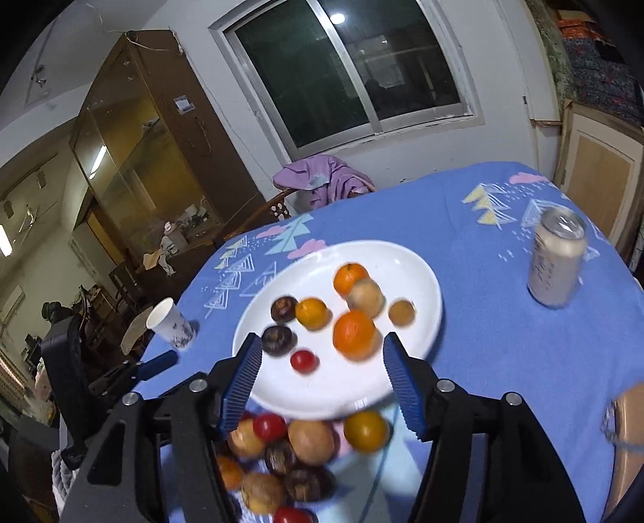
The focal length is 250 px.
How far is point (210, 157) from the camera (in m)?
1.12
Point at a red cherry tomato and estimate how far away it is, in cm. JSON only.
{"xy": [269, 427], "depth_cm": 18.0}
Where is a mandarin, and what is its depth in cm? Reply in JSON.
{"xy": [354, 329], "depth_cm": 22.3}
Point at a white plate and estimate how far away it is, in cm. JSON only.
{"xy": [341, 387], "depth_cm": 22.6}
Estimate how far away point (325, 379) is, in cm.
24.1
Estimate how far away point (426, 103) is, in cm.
101.6
